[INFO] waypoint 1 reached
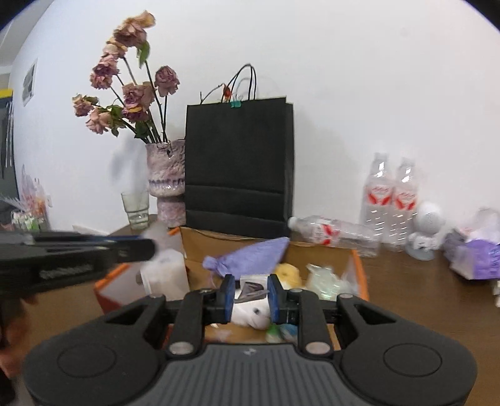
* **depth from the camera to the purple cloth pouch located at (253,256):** 365 mm
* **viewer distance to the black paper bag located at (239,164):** 502 mm
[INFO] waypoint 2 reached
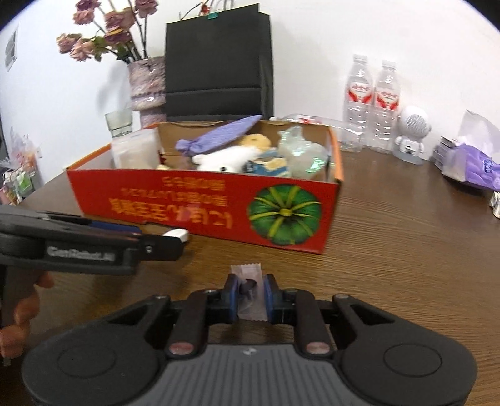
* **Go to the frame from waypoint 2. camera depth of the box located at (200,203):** 202 mm
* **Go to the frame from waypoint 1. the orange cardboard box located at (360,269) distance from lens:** 305 mm
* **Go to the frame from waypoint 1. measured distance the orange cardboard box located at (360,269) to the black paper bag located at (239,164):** 333 mm
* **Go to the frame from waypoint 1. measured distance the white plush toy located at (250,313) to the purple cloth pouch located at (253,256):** 105 mm
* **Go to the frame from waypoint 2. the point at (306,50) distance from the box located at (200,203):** 503 mm
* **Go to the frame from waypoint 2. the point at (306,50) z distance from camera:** 437 mm
